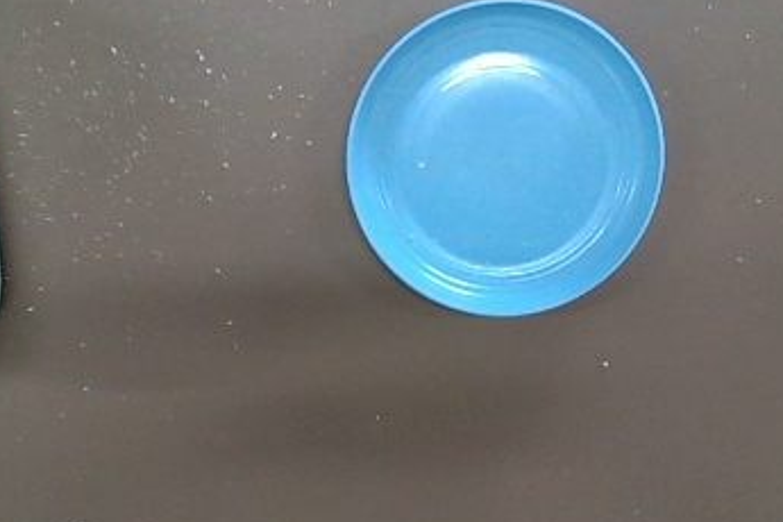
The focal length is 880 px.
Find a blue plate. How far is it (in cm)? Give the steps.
Pixel: (507, 139)
Endpoints: (348, 156), (663, 156)
Span in the image = 663 - 348 = 315 px
True span: about 19.9 cm
Distance from the camera = focal length * true span / span in the image = 880 * 19.9 / 315 = 55.6 cm
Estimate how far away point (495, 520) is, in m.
0.63
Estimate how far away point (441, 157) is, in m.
0.56
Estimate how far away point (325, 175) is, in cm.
57.1
